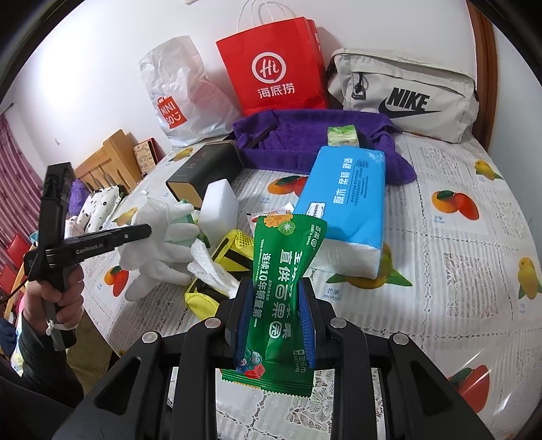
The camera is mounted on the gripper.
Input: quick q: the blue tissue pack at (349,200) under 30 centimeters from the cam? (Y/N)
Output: Y.
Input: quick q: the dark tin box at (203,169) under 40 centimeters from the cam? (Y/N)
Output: Y.
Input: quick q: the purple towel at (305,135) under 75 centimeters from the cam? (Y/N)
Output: Y.
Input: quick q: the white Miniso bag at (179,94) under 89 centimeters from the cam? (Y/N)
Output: Y.
